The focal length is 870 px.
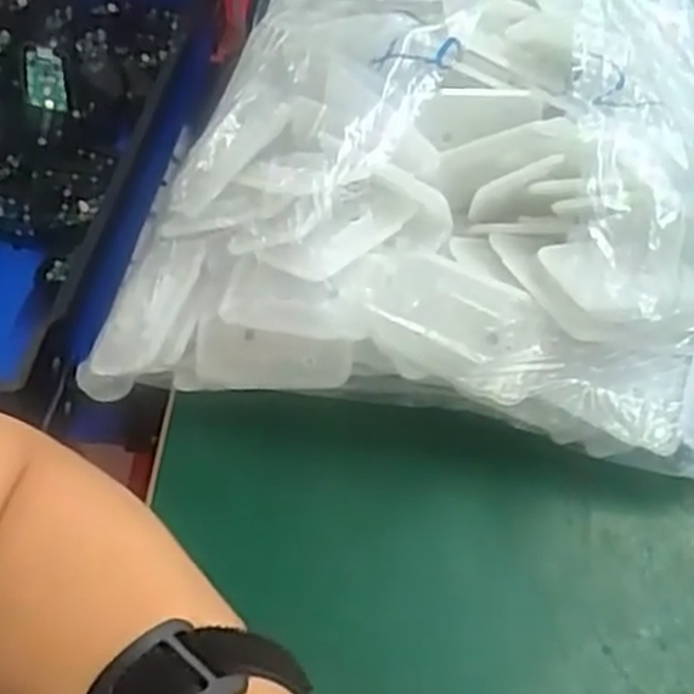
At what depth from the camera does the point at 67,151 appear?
731 mm

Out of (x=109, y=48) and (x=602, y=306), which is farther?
(x=109, y=48)

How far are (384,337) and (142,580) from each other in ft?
0.415

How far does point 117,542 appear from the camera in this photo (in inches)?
11.61

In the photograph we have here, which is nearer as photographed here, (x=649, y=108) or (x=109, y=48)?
(x=649, y=108)

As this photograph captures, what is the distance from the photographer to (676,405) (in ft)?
1.137

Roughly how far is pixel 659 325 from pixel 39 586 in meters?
0.243

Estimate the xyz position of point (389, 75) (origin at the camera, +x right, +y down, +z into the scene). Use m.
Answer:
(0.019, -0.120, 0.377)

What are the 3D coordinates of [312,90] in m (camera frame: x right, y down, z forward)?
(-0.015, -0.116, 0.389)

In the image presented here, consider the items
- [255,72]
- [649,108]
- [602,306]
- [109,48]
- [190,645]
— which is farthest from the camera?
[109,48]

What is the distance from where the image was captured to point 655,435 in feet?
1.134

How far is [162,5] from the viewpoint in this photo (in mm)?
864

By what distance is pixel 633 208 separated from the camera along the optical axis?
0.326 metres

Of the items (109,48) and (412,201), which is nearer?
(412,201)

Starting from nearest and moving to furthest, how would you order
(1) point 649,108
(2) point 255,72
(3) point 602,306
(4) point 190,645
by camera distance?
(4) point 190,645 → (3) point 602,306 → (1) point 649,108 → (2) point 255,72

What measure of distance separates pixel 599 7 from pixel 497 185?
0.113m

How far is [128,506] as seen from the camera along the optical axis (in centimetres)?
31.2

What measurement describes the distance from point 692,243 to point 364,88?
0.156 metres

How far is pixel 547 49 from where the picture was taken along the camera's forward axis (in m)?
0.406

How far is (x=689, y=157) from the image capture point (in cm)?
35.9

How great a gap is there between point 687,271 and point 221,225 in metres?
0.196

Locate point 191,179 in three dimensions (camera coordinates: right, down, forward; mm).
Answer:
(-68, -75, 393)
